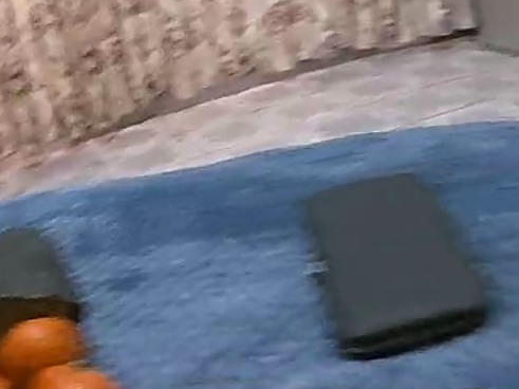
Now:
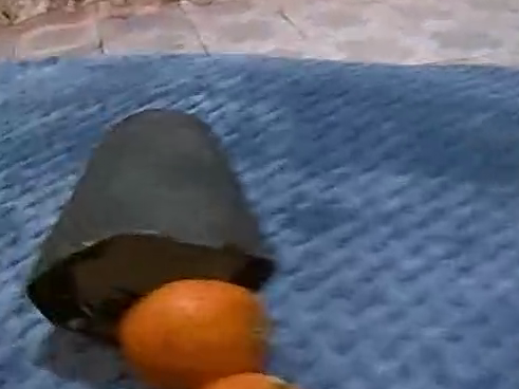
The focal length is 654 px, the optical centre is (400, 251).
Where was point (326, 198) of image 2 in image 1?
[135, 268]
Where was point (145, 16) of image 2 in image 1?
[57, 161]
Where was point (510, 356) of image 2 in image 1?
[236, 338]
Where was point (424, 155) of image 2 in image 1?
[204, 227]
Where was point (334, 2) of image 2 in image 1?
[227, 116]
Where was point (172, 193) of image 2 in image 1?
[20, 273]
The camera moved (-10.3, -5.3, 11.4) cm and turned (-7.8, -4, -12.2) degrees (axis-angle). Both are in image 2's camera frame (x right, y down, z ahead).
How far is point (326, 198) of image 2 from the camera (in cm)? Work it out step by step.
Match in image 1: (135, 268)
Lens distortion: too large to triangulate
Depth ≈ 29.0 cm
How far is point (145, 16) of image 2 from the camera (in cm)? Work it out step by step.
Match in image 1: (57, 161)
Lens distortion: too large to triangulate
Depth ≈ 205.3 cm
